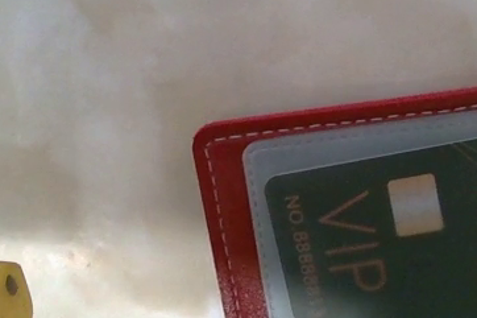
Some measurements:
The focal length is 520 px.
Follow the gripper's pointing line: does it get within 14 millimetres of the VIP card at (x=422, y=257)? (yes/no)
Answer: No
Does the open card holder at (x=235, y=285) appear on the left or right relative to the tool tip?
Answer: Left
How far ahead along the tool axis is the open card holder at (x=235, y=285) from the TCP? In millimetres, please.
Answer: 8 millimetres
